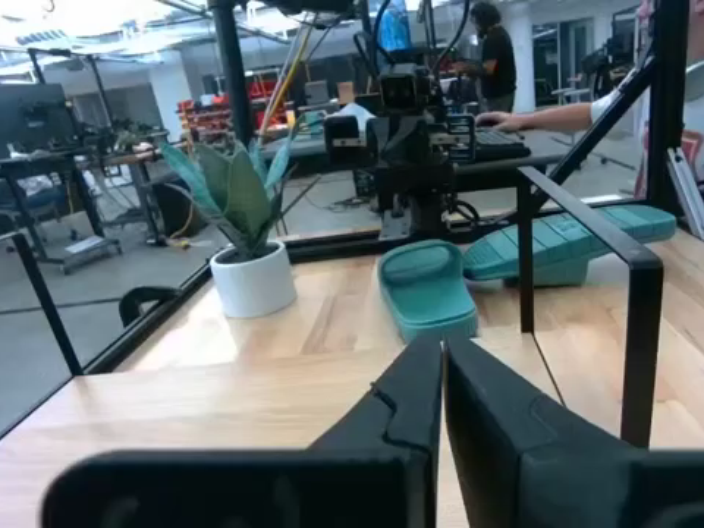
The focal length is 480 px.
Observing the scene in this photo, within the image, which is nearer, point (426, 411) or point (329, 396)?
point (426, 411)

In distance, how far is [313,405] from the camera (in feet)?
1.142

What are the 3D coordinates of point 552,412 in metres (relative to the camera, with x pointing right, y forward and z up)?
(0.029, 0.065, -0.021)

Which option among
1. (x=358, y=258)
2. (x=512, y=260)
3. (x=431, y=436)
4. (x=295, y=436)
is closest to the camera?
(x=431, y=436)

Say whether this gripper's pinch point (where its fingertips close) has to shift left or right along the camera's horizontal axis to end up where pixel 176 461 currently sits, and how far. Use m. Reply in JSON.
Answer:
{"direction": "left", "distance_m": 0.034}

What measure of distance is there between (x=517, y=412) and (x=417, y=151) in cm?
63.9

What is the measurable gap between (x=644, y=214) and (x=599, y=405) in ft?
1.083

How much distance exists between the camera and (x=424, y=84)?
572mm

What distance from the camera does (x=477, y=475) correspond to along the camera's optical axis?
0.074 meters

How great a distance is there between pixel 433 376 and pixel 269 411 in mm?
297

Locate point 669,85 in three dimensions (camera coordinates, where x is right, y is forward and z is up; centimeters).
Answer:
(47.8, 66.9, 26.9)

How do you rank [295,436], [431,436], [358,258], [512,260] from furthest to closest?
[358,258]
[512,260]
[295,436]
[431,436]

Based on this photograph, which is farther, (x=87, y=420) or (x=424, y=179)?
(x=424, y=179)

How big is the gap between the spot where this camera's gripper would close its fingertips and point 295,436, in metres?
0.240

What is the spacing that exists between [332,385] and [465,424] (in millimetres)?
296

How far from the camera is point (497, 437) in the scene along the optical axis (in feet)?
0.206

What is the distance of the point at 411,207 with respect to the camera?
2.510ft

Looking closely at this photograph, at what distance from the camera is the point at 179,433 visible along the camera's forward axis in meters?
0.348

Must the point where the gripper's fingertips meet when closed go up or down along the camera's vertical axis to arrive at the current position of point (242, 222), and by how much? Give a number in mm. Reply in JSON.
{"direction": "up", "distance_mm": 75}

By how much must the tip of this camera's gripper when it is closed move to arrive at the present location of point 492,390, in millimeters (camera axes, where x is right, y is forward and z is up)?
(1, -35, 0)

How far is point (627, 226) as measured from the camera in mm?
552

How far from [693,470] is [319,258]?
0.817 m

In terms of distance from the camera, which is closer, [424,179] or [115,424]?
[115,424]

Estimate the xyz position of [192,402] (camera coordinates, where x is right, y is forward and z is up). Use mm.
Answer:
(-122, 380, -108)

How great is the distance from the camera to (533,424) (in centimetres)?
6.2

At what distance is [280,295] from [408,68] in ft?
1.121

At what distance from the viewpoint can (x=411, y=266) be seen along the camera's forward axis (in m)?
0.612
